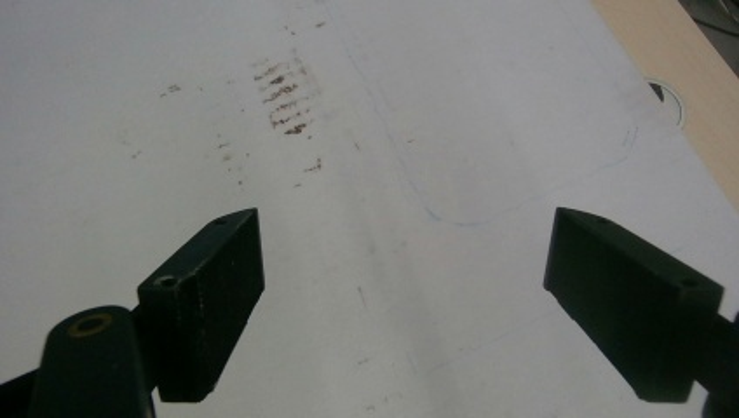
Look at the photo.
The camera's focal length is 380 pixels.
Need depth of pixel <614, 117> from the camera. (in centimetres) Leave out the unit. 28.4
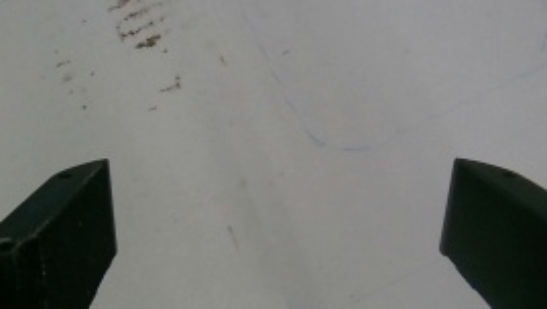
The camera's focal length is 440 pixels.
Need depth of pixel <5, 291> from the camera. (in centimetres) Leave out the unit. 6.2
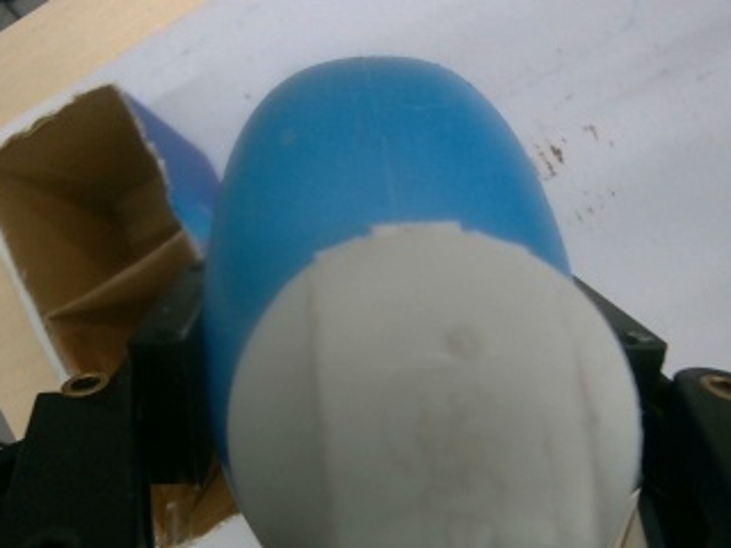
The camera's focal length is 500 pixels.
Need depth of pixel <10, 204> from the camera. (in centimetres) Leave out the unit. 28.2
